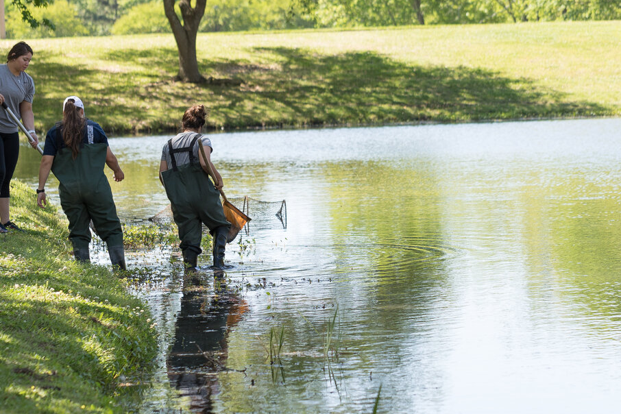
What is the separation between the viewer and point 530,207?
26.2 metres

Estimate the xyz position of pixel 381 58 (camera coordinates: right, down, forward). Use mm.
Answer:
(2960, -6191, 79523)

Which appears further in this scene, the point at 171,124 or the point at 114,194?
the point at 171,124

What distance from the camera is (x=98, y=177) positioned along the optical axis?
17.5m

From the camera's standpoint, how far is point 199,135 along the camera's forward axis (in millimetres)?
18790

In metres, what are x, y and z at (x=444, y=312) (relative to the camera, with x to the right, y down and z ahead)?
(1.07, 0.85, 15.23)

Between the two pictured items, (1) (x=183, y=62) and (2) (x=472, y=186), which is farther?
(1) (x=183, y=62)

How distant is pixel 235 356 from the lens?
1317 centimetres

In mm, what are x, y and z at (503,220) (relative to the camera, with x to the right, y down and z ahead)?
(2452, 170, 24209)

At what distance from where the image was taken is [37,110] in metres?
61.9

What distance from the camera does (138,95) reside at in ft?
217

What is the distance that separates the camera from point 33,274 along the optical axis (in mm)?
15264

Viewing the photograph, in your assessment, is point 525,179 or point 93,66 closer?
point 525,179

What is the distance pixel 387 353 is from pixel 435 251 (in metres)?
7.38

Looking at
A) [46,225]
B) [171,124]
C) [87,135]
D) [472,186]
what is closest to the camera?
[87,135]

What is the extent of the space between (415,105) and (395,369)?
53876 millimetres

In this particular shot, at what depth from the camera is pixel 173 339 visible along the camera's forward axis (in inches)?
556

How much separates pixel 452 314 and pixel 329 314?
995 millimetres

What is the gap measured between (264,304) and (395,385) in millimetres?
4483

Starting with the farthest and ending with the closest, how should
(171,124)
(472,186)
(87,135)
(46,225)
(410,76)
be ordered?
1. (410,76)
2. (171,124)
3. (472,186)
4. (46,225)
5. (87,135)

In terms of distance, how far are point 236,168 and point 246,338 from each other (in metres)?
24.3

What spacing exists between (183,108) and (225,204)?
43.4 metres

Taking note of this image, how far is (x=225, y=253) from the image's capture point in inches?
833
